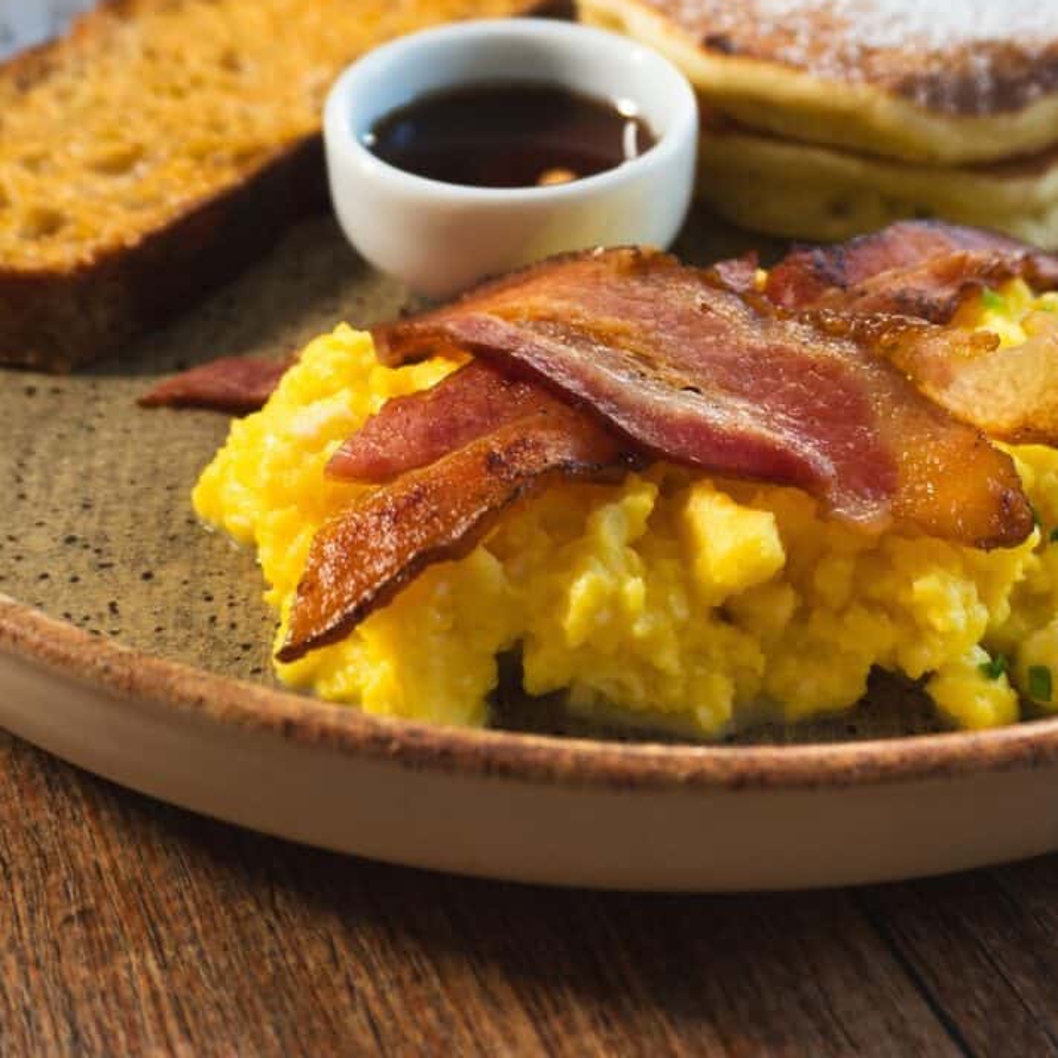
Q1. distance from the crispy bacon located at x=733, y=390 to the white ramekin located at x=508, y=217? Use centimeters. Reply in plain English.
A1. Roughly 7 cm in a straight line.

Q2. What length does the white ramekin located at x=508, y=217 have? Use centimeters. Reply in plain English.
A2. My estimate is 6 cm.

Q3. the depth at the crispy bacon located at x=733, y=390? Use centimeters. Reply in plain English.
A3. Depth: 34 cm.

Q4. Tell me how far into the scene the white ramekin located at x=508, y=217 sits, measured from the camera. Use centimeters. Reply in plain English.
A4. It's roughly 40 cm from the lens.

